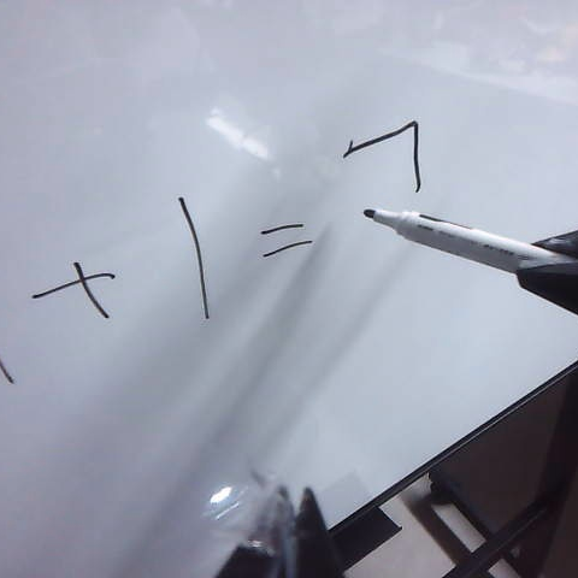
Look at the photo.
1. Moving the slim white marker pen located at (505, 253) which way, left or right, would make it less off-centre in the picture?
left
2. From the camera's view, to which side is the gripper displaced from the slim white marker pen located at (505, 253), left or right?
left
